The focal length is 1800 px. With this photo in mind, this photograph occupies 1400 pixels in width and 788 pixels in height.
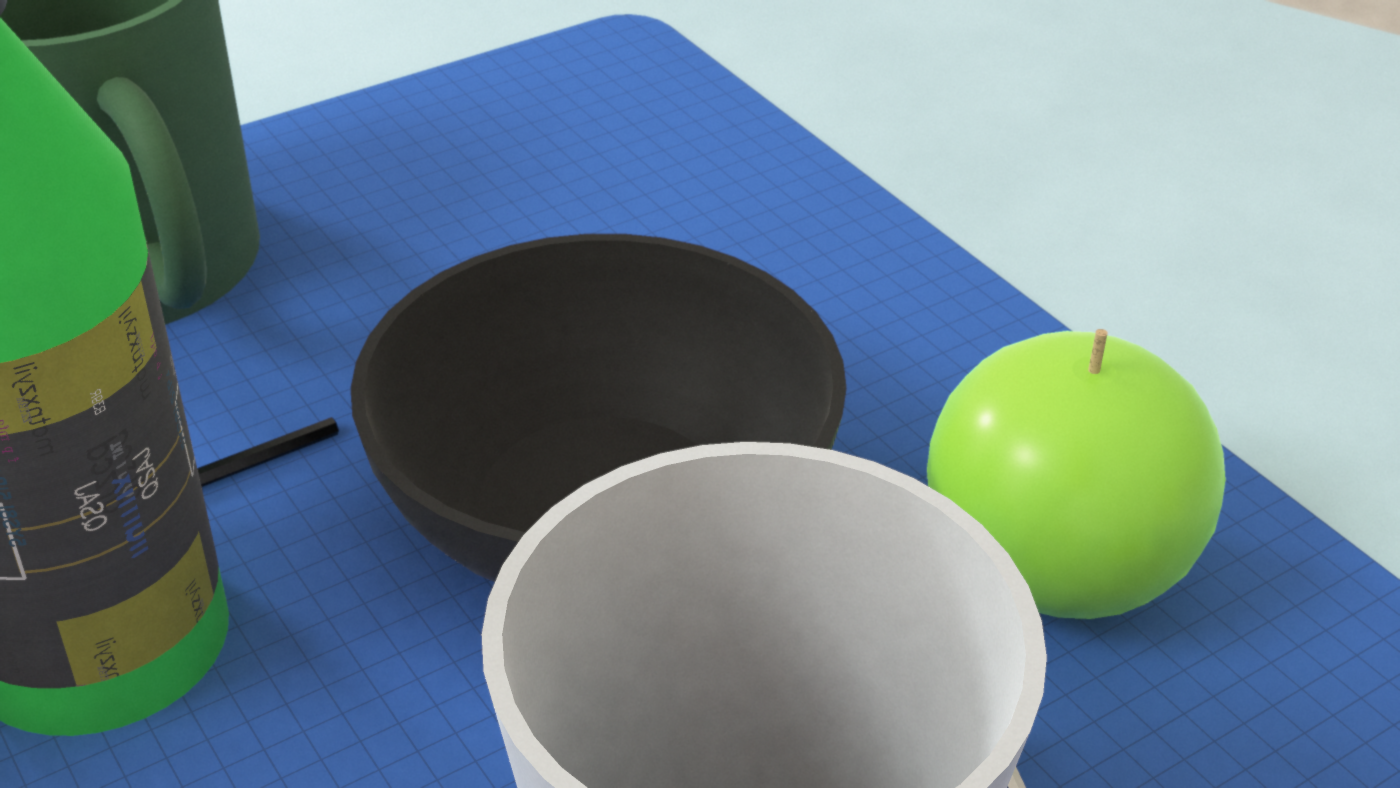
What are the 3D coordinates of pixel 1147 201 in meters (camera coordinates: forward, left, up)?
(0.538, -0.134, 0.057)

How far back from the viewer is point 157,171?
1.382 ft

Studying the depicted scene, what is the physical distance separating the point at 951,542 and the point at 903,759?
0.049 m

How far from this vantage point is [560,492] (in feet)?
1.410

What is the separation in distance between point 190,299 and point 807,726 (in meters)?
0.206

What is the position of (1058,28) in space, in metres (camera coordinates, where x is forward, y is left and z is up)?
(0.619, -0.123, 0.125)

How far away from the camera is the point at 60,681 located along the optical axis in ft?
1.200

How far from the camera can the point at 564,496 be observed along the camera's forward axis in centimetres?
42.9

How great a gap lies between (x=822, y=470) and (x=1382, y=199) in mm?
314

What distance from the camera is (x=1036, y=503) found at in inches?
14.59

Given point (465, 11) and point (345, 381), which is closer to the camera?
point (345, 381)

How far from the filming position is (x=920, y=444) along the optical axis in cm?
45.1

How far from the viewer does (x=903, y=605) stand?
11.86 inches

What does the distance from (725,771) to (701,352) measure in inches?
5.43

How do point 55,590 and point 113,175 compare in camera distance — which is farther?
point 55,590

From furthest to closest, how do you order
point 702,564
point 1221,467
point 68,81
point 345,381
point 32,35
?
1. point 32,35
2. point 345,381
3. point 68,81
4. point 1221,467
5. point 702,564

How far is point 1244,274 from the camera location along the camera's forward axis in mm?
510

